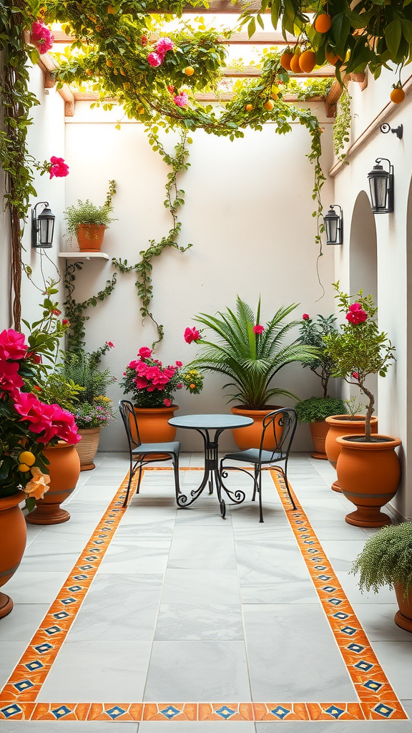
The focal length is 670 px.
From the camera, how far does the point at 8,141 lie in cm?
471

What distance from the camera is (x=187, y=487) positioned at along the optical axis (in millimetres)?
5828

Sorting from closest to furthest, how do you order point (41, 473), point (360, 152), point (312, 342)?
point (41, 473)
point (360, 152)
point (312, 342)

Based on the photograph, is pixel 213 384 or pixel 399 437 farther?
pixel 213 384

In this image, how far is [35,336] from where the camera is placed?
11.2 feet

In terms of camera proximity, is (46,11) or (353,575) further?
(46,11)

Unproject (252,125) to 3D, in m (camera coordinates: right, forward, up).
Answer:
(0.46, 6.59, 2.39)

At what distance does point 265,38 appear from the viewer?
5.93 metres

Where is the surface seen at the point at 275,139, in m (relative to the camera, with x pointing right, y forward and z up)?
(0.80, 7.62, 2.60)

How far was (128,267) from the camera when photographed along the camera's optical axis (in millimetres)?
7680

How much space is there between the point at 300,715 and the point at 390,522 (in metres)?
2.53

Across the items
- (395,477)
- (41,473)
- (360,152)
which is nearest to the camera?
(41,473)

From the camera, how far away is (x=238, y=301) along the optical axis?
7508mm

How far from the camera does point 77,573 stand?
12.4 feet

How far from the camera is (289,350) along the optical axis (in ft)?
23.7

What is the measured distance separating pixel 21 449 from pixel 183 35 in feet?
13.1

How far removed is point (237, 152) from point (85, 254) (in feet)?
7.00

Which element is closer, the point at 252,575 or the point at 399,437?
the point at 252,575

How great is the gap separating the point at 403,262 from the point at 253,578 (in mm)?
2337

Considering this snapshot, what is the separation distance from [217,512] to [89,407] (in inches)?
85.1

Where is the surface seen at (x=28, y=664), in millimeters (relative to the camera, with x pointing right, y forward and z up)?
(-722, 2715, -1216)

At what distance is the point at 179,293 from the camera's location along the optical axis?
25.3 ft

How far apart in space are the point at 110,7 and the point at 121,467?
4.16 m
